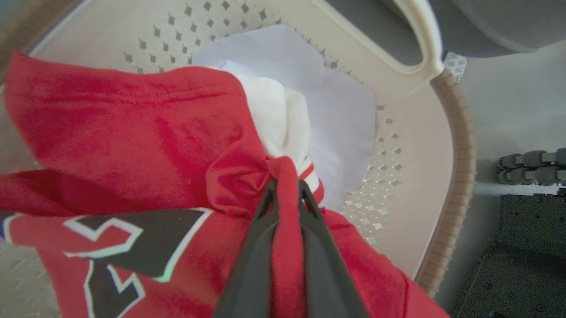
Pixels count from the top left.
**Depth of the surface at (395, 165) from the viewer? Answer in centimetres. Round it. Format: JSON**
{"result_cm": 17}

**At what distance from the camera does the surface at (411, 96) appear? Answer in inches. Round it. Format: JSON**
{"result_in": 6}

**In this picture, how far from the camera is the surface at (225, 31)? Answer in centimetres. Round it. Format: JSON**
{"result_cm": 16}

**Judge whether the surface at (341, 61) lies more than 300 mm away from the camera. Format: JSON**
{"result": false}

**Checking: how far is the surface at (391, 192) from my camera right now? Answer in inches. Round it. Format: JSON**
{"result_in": 6}

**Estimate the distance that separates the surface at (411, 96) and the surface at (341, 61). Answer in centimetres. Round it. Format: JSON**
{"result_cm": 5}

